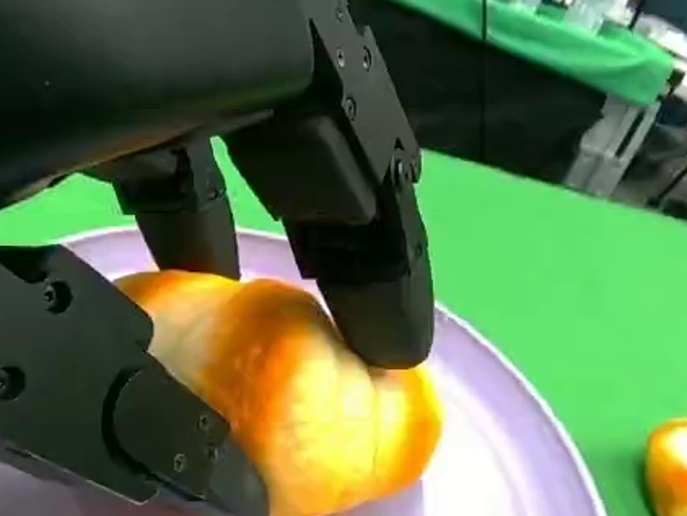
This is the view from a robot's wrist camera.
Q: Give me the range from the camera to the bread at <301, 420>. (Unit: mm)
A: 130
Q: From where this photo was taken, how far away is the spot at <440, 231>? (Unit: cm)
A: 38.0
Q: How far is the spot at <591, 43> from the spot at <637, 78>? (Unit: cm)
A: 8.1
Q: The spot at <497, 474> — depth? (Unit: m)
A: 0.210
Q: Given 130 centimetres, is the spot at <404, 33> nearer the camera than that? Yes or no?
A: yes
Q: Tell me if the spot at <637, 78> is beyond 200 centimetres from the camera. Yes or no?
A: no
